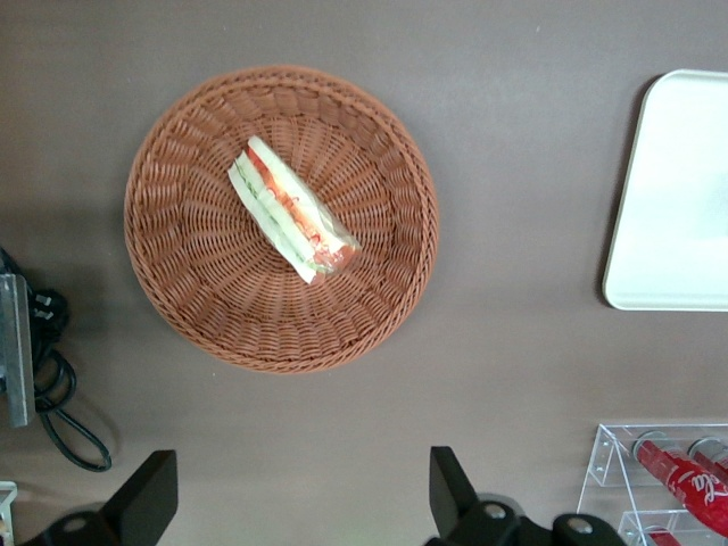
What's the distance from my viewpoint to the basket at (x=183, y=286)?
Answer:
approx. 44.9 centimetres
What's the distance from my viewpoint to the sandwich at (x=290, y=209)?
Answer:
approx. 37.1 centimetres
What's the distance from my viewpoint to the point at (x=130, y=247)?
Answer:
approx. 40.5 centimetres
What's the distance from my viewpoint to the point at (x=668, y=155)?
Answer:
approx. 48.8 centimetres
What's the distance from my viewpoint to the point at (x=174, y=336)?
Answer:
approx. 49.4 centimetres
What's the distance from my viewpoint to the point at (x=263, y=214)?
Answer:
approx. 38.4 centimetres
